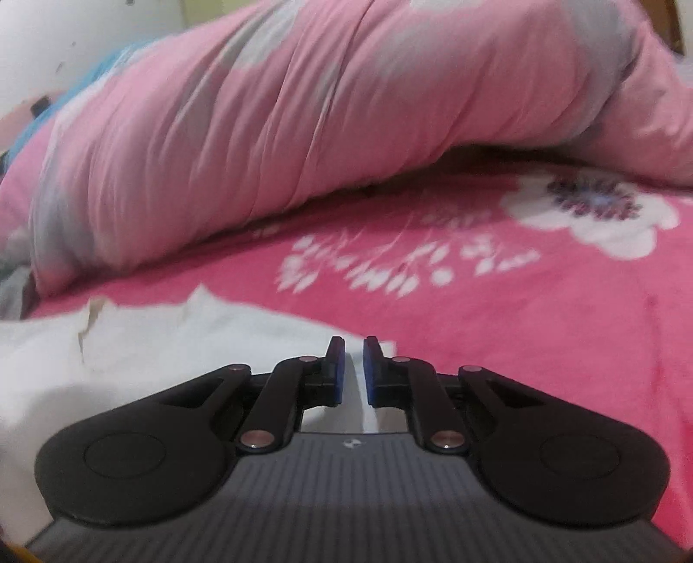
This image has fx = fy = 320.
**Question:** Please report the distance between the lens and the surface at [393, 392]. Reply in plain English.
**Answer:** From the lens, the surface at [393, 392] is about 9.5 cm away.

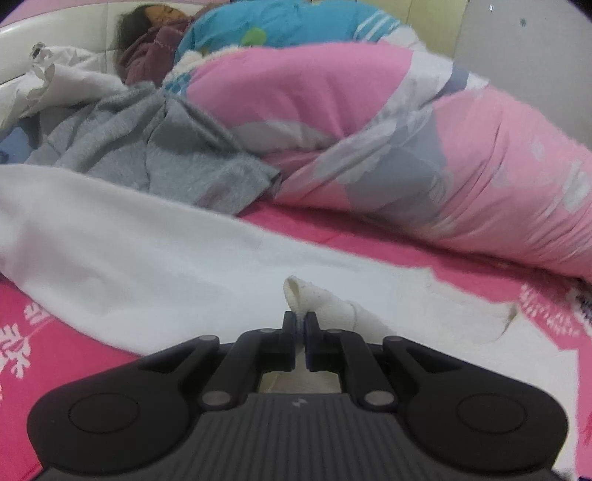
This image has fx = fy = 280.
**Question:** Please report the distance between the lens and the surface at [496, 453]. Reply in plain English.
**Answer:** From the lens, the surface at [496, 453] is about 3.6 cm away.

